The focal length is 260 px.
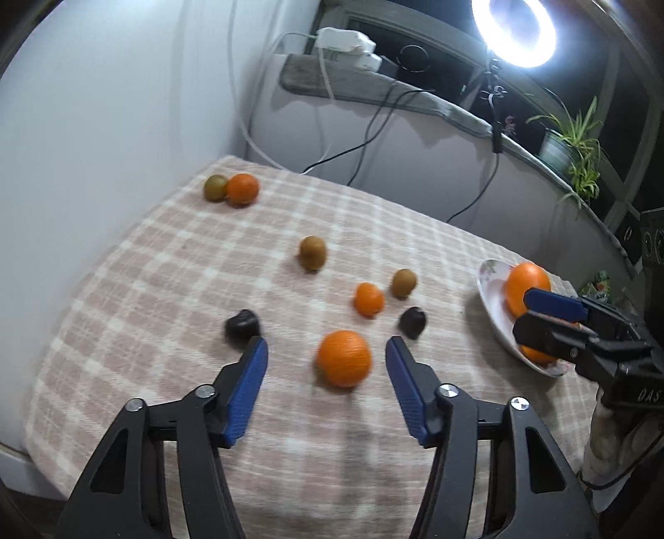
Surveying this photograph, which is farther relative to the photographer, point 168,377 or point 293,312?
point 293,312

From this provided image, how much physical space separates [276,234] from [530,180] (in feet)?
1.926

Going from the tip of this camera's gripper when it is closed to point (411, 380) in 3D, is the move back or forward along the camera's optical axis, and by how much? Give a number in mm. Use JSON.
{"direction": "back", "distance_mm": 47}

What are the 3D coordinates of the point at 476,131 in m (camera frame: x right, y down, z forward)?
(0.299, -0.290, 0.385)

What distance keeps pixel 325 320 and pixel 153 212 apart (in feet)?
0.727

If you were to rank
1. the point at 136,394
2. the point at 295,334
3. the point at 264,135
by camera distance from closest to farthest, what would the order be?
the point at 136,394
the point at 295,334
the point at 264,135

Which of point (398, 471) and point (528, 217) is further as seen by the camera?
point (528, 217)

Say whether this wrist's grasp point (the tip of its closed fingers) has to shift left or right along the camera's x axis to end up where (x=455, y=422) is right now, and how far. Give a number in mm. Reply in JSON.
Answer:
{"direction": "right", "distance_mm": 38}

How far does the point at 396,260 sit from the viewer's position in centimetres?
27.7

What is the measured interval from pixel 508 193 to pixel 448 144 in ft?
0.651

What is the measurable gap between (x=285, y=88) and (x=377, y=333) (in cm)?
45.4

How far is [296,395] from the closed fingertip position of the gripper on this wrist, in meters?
0.048

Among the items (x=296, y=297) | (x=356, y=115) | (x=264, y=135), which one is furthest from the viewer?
(x=264, y=135)

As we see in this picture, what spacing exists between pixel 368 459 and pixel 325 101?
527 millimetres

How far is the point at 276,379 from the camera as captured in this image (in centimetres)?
15.2

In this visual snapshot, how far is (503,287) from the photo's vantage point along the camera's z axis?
0.915 feet

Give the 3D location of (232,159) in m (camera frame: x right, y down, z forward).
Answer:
(-0.152, -0.189, 0.360)

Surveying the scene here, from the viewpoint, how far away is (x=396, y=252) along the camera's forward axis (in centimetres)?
28.8

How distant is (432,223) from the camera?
0.375 metres

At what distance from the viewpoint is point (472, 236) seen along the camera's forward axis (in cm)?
39.0

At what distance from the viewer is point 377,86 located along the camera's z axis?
14.43 inches

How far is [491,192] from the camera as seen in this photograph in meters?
0.476

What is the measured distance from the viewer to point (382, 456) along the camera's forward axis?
0.422 ft

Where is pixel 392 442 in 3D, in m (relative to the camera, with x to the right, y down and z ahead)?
(0.043, 0.108, 0.137)

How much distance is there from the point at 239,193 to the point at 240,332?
17.4 cm

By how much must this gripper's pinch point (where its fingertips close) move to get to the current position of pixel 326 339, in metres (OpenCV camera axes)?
(0.000, 0.005, 0.025)
